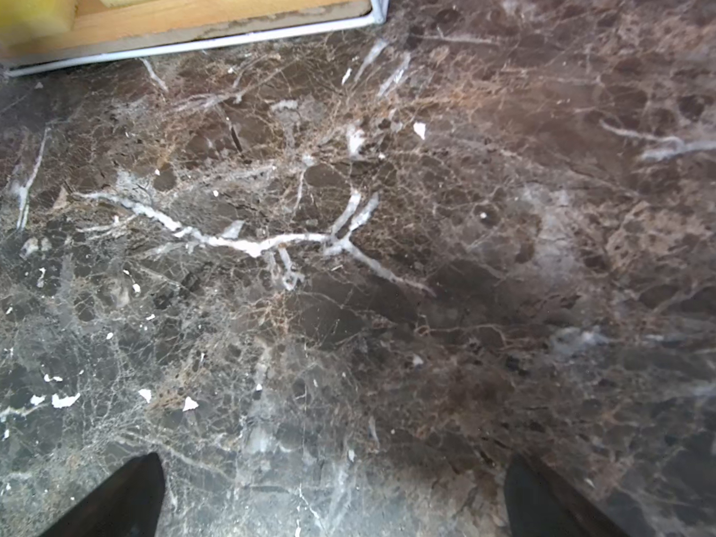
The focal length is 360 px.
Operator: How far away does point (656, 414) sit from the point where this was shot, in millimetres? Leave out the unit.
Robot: 126
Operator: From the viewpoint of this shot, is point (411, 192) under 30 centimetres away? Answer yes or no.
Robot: Yes
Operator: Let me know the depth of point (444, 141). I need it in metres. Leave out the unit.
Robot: 0.16
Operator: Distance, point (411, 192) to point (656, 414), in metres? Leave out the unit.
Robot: 0.11
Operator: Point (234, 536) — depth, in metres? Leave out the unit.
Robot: 0.15
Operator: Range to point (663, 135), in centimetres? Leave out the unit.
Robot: 14
